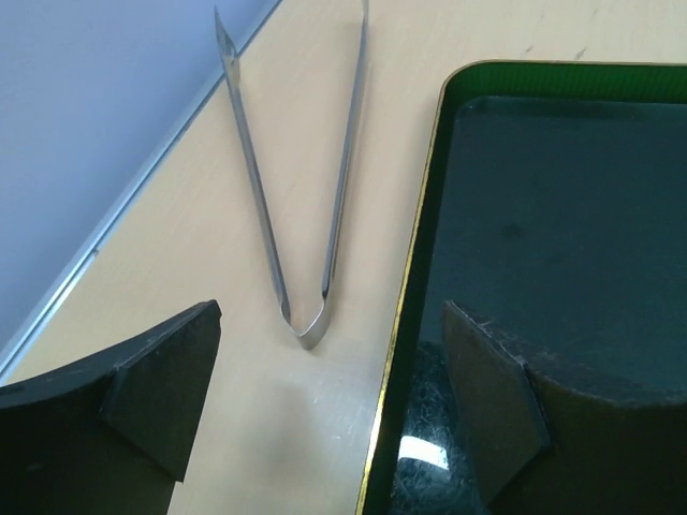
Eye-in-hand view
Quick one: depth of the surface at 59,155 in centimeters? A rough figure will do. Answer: 28
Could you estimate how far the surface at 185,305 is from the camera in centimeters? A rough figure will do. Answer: 23
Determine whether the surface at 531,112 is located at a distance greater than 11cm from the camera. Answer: Yes
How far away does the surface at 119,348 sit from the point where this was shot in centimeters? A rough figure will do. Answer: 10
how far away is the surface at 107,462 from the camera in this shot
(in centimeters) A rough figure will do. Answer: 8
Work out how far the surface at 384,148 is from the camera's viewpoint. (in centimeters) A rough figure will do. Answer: 27
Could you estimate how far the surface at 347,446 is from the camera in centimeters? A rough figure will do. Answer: 18
